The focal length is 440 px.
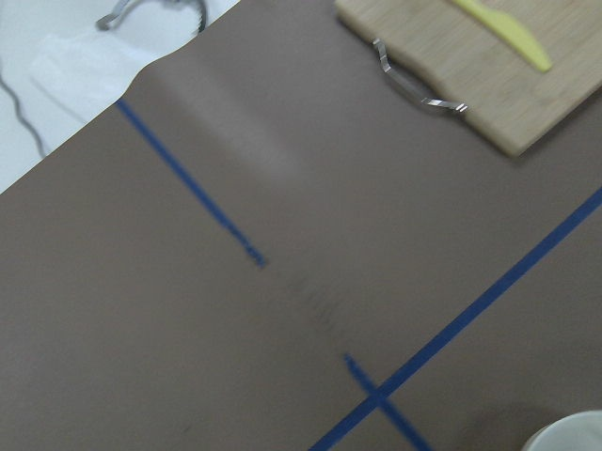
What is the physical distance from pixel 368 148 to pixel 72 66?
0.47 meters

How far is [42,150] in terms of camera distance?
59.6 cm

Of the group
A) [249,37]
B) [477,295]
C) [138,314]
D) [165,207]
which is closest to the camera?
[477,295]

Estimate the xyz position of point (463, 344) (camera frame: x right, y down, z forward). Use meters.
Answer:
(0.130, 0.093, 0.351)

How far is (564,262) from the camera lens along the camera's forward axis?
35.5cm

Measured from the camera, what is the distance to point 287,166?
41.9 cm

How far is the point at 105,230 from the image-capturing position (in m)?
0.43

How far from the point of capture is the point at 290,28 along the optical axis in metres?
0.46

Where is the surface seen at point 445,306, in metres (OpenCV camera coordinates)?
(0.119, 0.065, 0.361)

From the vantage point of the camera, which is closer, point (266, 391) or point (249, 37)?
point (266, 391)

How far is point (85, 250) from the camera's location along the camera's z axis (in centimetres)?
42.9

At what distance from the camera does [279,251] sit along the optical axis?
39.7 centimetres

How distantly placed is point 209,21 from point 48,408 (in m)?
0.51

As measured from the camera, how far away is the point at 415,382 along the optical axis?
34.9 cm

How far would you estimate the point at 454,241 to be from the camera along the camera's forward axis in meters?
0.37

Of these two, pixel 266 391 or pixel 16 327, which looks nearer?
pixel 266 391

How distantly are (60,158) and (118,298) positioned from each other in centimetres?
17.3

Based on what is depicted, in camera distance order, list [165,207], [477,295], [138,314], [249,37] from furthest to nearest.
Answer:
[249,37] → [165,207] → [138,314] → [477,295]

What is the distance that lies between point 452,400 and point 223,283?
0.21m

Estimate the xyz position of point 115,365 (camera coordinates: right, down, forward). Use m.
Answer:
(-0.167, 0.124, 0.392)

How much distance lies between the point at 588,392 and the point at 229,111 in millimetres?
396

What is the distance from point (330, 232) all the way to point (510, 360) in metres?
0.18

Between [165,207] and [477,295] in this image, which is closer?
[477,295]
